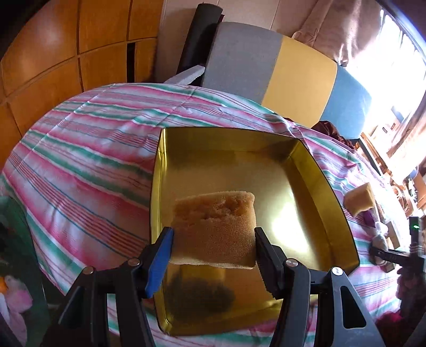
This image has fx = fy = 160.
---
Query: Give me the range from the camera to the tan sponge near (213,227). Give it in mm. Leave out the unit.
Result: 106
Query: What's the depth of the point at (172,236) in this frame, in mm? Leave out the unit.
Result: 106
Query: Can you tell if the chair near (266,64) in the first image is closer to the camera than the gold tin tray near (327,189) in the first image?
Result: Nope.
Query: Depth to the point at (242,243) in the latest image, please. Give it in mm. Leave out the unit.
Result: 98
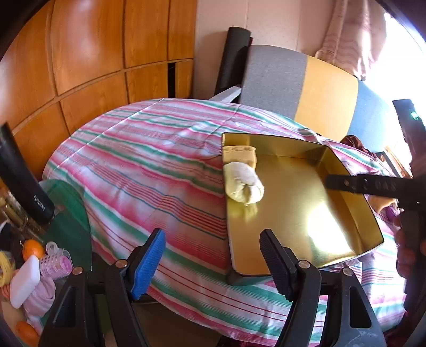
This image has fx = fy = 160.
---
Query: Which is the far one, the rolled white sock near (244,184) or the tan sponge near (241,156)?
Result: tan sponge
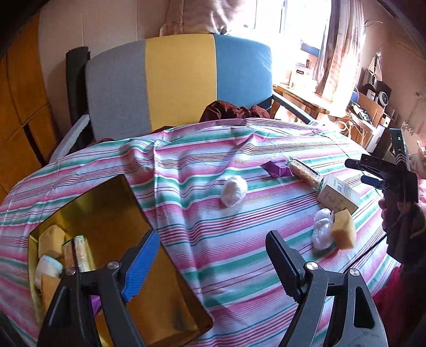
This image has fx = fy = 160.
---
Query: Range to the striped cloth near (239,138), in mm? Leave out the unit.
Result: 413
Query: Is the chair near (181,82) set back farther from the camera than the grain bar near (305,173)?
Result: Yep.
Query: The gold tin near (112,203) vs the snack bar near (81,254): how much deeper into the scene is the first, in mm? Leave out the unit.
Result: 88
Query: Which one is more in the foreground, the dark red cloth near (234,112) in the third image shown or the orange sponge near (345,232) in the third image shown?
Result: orange sponge
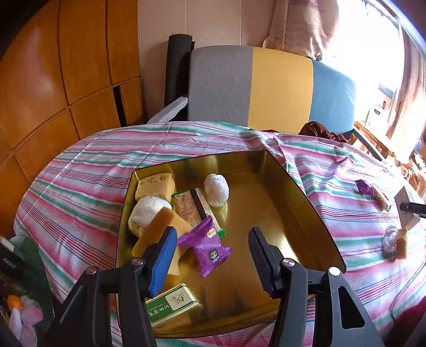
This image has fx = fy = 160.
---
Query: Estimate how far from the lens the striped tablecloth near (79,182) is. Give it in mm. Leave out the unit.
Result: 344
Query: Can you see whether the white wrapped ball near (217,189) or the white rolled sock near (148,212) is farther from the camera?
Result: white wrapped ball
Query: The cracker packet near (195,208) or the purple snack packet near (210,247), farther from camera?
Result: cracker packet
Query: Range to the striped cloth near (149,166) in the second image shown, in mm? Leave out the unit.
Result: 319
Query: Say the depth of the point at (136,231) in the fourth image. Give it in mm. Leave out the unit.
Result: 215
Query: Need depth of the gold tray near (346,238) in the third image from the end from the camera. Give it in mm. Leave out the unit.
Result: 214
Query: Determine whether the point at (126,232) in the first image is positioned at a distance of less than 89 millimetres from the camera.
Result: Nope.
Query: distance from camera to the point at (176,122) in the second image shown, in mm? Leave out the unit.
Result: 465
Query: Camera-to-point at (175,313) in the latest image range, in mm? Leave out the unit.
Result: 134
